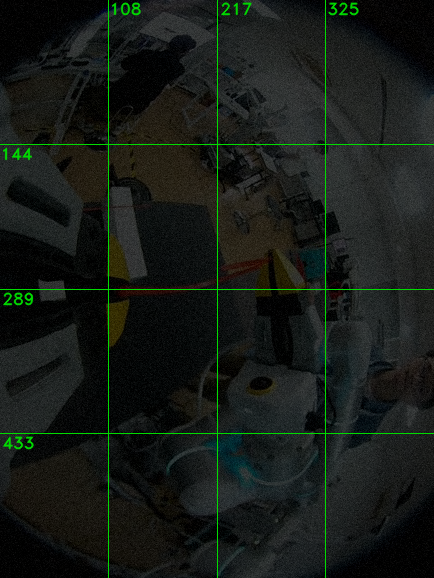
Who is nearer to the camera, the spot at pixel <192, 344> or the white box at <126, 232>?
the white box at <126, 232>
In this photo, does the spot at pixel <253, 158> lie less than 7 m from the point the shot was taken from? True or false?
true
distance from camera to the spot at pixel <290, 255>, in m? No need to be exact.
about 1.6 m
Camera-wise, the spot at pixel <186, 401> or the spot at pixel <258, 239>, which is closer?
the spot at pixel <186, 401>
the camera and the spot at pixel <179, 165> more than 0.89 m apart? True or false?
true
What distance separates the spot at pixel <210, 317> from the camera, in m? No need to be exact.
about 0.8 m
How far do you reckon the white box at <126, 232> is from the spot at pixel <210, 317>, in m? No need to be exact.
about 0.5 m
